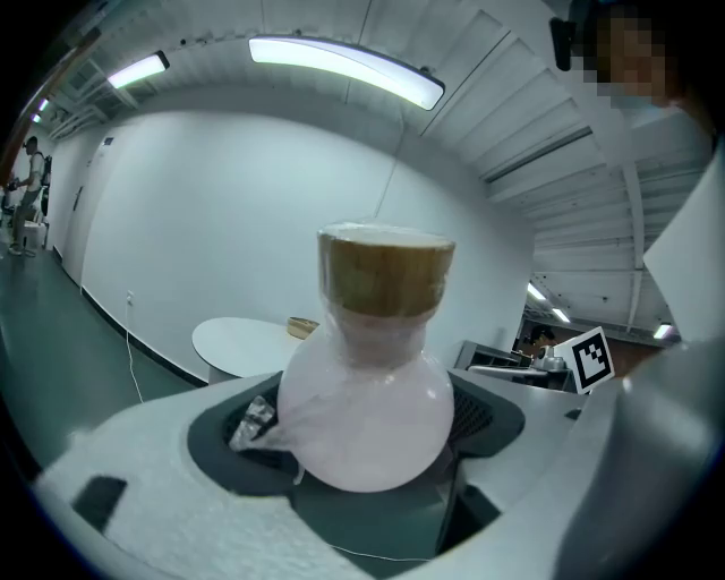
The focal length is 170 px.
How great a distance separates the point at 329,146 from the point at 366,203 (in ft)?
1.768

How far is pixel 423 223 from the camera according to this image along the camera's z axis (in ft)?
4.044

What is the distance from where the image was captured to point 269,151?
95.2 centimetres

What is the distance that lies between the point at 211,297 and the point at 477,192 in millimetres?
2399

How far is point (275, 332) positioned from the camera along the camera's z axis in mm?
877

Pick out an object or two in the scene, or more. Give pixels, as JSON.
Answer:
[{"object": "small bottle", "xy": [365, 414]}]

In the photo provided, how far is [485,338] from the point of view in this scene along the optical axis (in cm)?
146.5

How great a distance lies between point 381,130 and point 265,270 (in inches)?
56.18

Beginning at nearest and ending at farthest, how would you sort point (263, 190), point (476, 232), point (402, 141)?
point (263, 190)
point (402, 141)
point (476, 232)

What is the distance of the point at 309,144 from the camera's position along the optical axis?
101.1 cm

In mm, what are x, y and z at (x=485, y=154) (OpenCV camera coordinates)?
(1104, -1212, 1104)

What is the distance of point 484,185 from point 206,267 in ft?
8.248

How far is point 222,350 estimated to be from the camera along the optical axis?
0.508 metres

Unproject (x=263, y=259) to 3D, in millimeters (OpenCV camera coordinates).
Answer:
(-639, -185, 1002)

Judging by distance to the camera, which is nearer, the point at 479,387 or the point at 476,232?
the point at 479,387

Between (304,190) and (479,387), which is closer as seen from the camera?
(479,387)

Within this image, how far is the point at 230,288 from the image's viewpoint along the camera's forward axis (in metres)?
0.961

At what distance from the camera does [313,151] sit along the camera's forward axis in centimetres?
102.1
